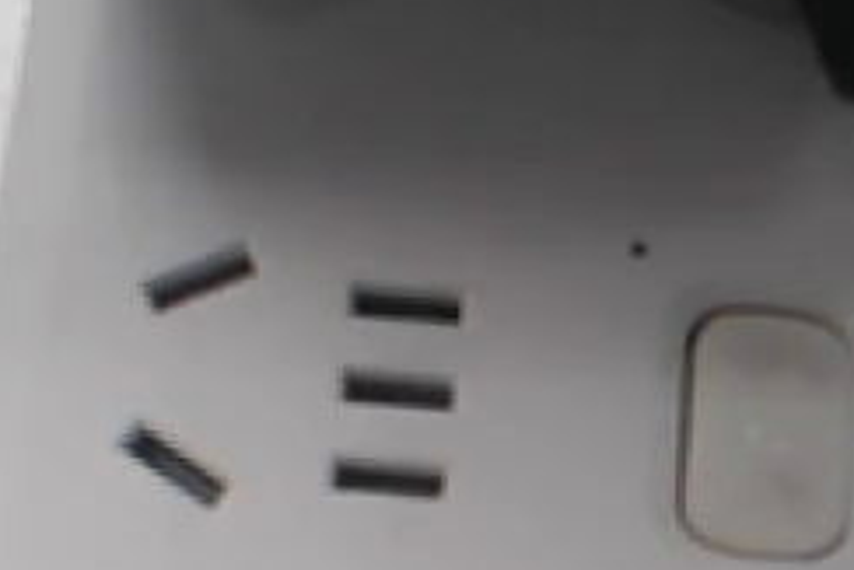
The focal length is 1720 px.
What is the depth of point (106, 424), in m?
0.111
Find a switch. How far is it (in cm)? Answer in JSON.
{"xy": [768, 449], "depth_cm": 11.3}
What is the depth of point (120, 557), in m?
0.108
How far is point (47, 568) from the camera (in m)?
0.108
